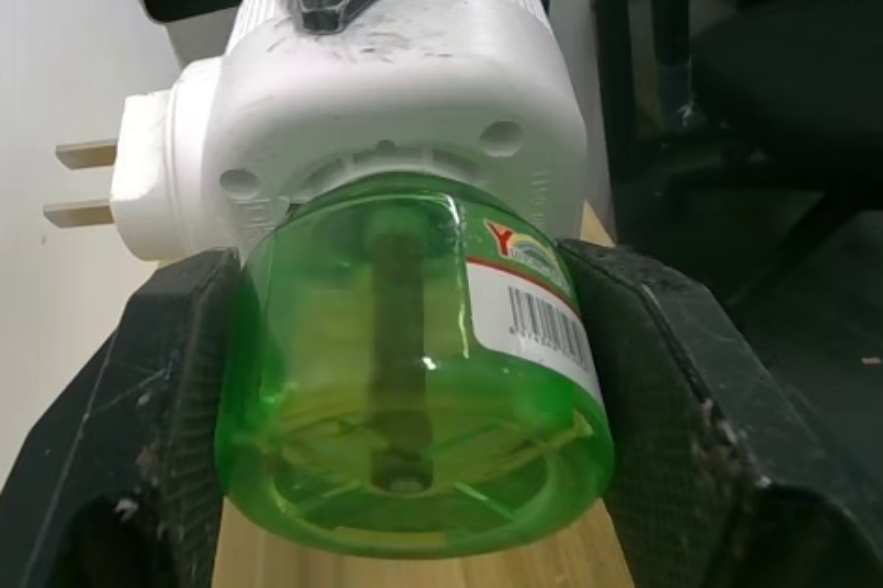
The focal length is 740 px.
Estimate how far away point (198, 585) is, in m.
0.068
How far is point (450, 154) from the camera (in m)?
0.094
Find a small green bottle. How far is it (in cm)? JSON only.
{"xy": [415, 409], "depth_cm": 6.8}
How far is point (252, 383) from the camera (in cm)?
7.4
